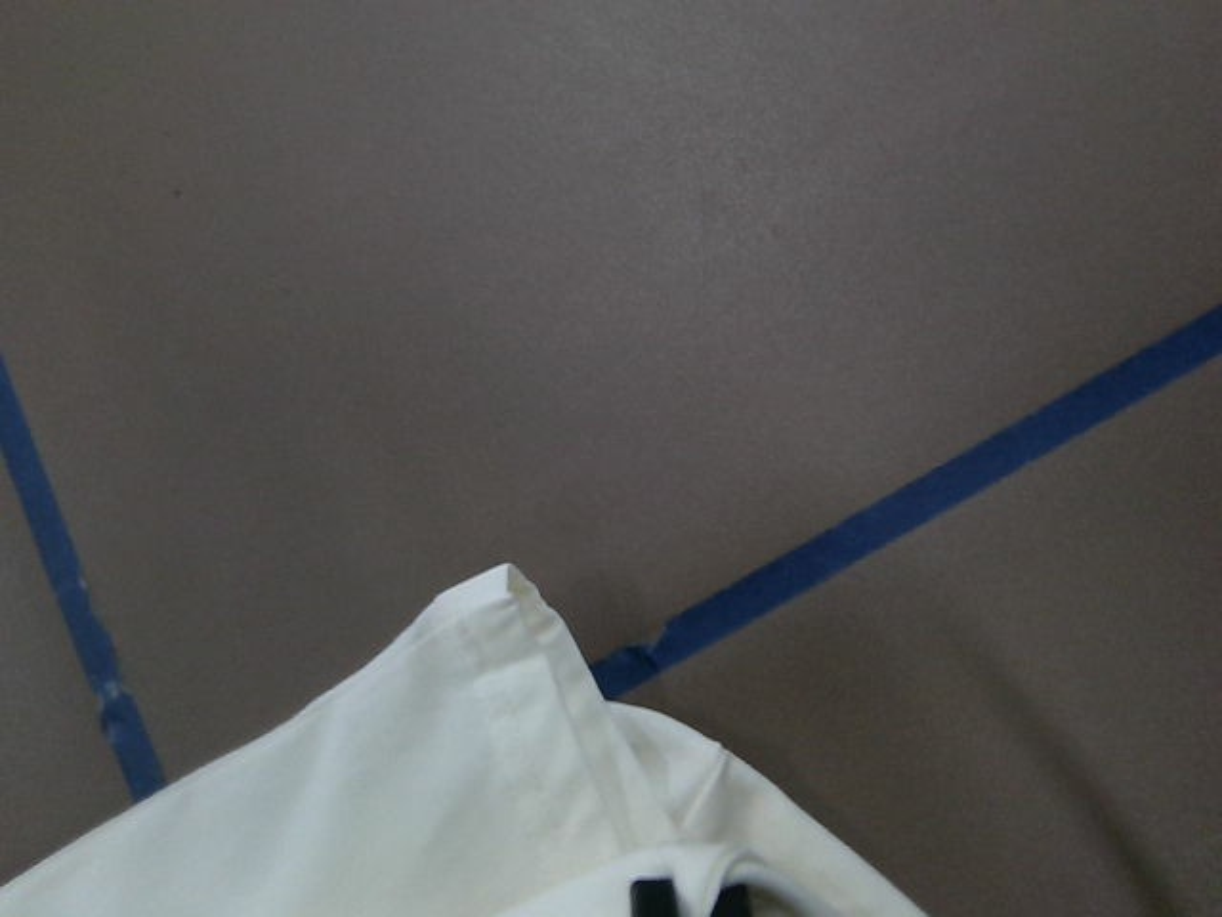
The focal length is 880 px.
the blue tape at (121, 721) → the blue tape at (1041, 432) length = 246 mm.
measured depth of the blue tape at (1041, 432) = 211 mm.
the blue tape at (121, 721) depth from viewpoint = 233 mm.
